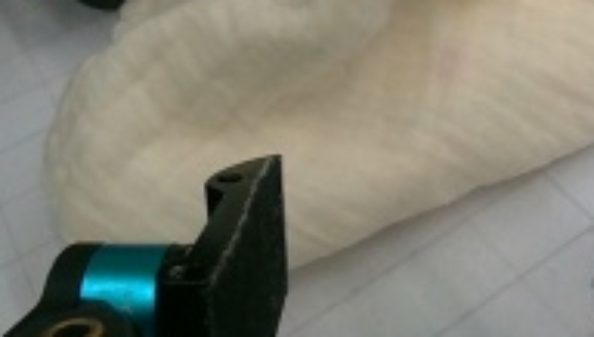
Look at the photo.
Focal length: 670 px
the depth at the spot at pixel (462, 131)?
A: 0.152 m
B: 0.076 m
A
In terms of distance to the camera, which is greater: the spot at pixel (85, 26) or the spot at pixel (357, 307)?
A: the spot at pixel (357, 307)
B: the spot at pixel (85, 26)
B
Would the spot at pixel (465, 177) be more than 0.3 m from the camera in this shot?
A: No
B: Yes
A
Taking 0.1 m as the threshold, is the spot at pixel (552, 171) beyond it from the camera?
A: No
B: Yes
B
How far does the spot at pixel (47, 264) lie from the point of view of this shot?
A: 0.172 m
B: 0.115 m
A
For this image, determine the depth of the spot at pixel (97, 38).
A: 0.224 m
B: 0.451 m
A
